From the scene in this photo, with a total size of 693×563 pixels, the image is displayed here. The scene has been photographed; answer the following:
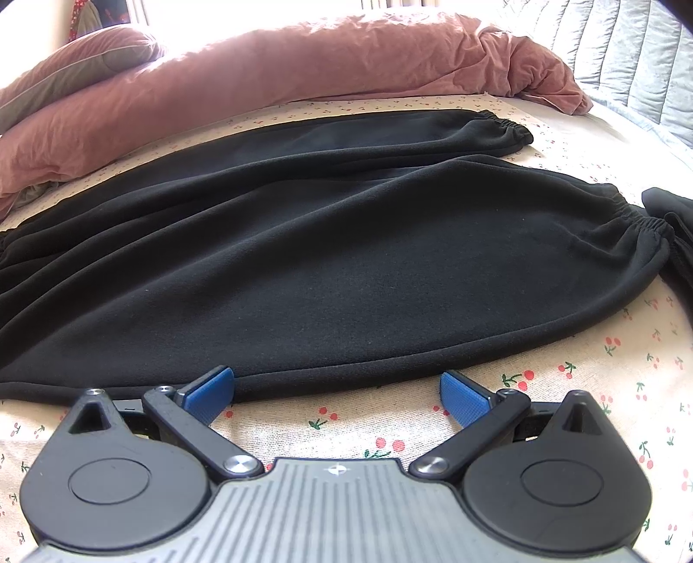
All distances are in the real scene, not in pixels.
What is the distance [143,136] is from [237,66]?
8.05 inches

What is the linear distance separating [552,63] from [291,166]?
2.408 ft

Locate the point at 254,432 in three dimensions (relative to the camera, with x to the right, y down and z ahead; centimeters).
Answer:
(-3.8, 6.3, 13.7)

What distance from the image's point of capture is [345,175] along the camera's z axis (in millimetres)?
275

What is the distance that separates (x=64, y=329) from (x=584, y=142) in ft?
2.37

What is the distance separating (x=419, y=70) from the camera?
517 mm

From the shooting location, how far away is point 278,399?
0.15 meters

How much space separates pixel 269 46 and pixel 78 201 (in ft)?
1.31

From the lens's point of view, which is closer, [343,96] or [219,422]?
[219,422]

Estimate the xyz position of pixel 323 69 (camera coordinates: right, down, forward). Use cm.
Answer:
(-2.5, -40.4, 47.2)

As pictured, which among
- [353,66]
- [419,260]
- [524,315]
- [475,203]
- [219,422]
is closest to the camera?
[219,422]

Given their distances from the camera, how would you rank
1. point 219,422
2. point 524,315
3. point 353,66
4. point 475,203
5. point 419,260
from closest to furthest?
point 219,422 → point 524,315 → point 419,260 → point 475,203 → point 353,66

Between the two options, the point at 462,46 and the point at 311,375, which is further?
the point at 462,46

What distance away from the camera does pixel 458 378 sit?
0.373 feet

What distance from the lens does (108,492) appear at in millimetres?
39

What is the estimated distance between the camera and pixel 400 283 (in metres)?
0.19

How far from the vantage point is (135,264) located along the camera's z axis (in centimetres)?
21.5

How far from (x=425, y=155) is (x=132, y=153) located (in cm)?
52.7

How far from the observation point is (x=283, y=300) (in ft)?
0.61

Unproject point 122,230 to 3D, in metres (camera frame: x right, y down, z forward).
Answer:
(-0.195, -0.060, 0.241)

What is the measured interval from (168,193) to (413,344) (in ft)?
0.82

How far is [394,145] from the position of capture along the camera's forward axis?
28.8 cm

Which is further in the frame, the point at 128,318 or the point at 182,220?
the point at 182,220
